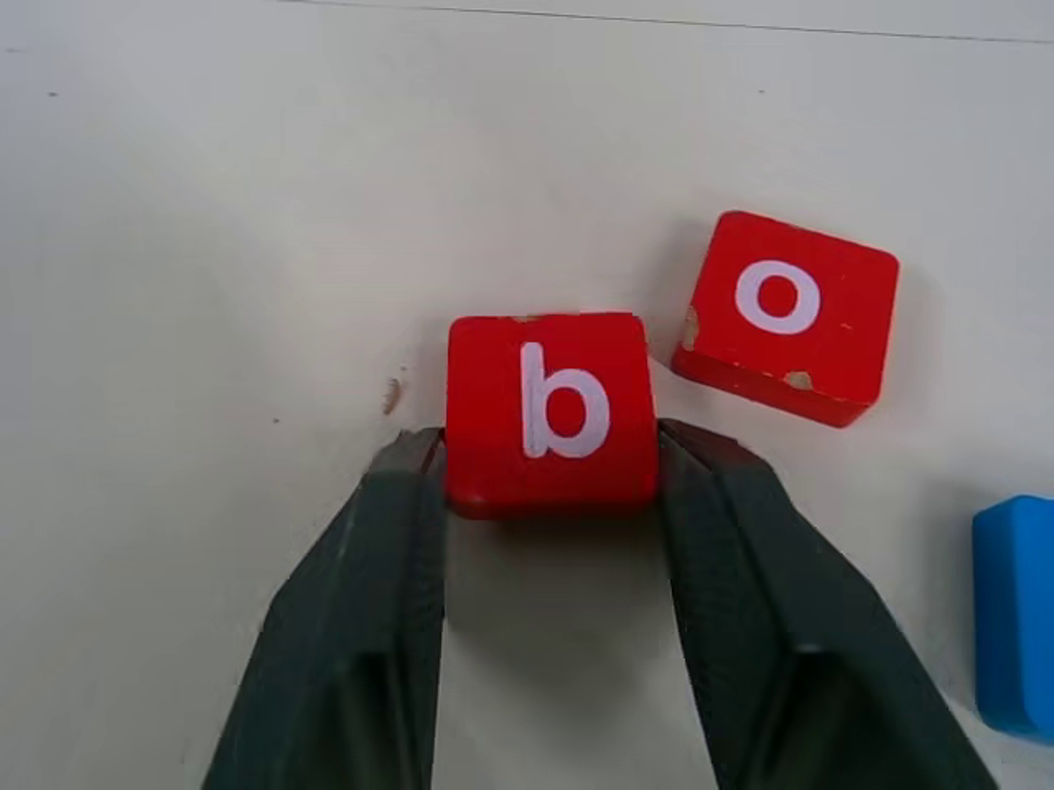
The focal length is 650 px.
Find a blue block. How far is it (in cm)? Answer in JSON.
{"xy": [1016, 611], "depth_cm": 8.8}
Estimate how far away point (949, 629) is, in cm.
9.6
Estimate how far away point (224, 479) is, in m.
0.110
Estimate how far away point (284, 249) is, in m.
0.126
